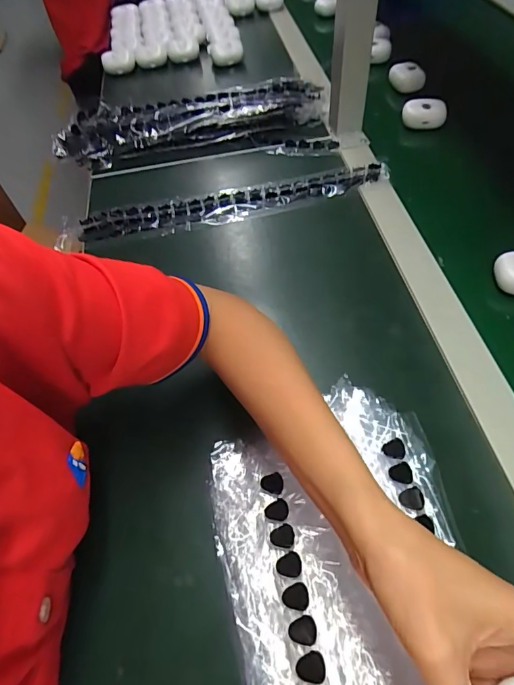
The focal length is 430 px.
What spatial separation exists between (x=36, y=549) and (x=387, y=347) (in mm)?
319

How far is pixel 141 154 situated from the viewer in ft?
2.02

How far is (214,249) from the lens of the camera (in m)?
0.51

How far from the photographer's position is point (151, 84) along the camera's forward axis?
0.83 m

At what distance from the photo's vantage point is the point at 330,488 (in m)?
0.23

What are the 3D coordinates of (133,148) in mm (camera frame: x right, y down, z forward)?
(-176, -278, 614)

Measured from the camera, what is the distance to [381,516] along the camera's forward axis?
0.683 ft

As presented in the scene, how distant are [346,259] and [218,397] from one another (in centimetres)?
21.8

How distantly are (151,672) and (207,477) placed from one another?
0.13 metres

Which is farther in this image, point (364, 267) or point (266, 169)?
point (266, 169)

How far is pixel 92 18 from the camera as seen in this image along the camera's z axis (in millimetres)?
1114

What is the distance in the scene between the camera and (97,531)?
0.34 m

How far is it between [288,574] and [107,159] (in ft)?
1.90

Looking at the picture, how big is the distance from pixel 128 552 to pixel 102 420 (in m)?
0.12

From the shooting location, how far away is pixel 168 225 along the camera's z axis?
52.8 centimetres

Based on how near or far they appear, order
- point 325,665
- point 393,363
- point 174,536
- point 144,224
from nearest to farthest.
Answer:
point 325,665
point 174,536
point 393,363
point 144,224

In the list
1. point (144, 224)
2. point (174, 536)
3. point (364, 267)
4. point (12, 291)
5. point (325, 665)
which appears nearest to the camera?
point (12, 291)

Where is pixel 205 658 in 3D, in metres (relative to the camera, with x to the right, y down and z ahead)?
(-0.033, 0.205, 0.278)

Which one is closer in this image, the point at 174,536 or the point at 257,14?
the point at 174,536

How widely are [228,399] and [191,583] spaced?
0.482ft

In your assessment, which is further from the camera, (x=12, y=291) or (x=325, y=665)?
(x=325, y=665)

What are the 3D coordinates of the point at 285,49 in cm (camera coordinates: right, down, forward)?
(5.5, -57.7, 84.7)

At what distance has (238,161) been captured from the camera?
0.61m
